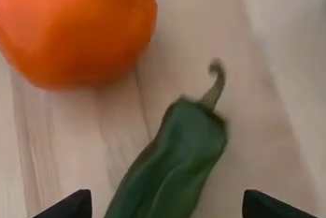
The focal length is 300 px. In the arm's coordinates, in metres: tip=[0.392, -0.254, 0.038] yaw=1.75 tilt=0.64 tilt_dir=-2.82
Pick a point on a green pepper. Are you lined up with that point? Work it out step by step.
Green pepper: at (154, 207)
Spot straight below the gripper: (166, 210)
Offset right in the picture ≈ -0.005 m
Offset up in the picture ≈ 0.001 m
Picture right, in the arm's axes = (cos(yaw), sin(yaw)) = (cos(1.75), sin(1.75)) = (-0.178, 0.984)
Picture up, in the arm's axes = (-sin(yaw), cos(yaw)) = (-0.984, -0.178)
Move = offset right · picture right + offset up · picture up = -0.005 · (-0.178, 0.984) + 0.001 · (-0.984, -0.178) = (0.000, -0.005) m
Goal = tip + move = (0.392, -0.254) + (0.000, -0.005) = (0.392, -0.259) m
Length of the move = √(0.000² + (-0.005)²) = 0.005 m
Lined up (within 0.02 m)? 0.005 < 0.02, so yes
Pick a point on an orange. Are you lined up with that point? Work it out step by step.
Orange: at (68, 29)
Spot straight below the gripper: (166, 210)
Offset right in the picture ≈ -0.035 m
Offset up in the picture ≈ 0.064 m
Picture right, in the arm's axes = (cos(yaw), sin(yaw)) = (cos(1.75), sin(1.75)) = (-0.178, 0.984)
Picture up, in the arm's axes = (-sin(yaw), cos(yaw)) = (-0.984, -0.178)
Move = offset right · picture right + offset up · picture up = -0.035 · (-0.178, 0.984) + 0.064 · (-0.984, -0.178) = (-0.057, -0.046) m
Goal = tip + move = (0.392, -0.254) + (-0.057, -0.046) = (0.335, -0.300) m
Length of the move = √((-0.057)² + (-0.046)²) = 0.073 m
Lined up (within 0.02 m)? 0.073 ≥ 0.02, so no
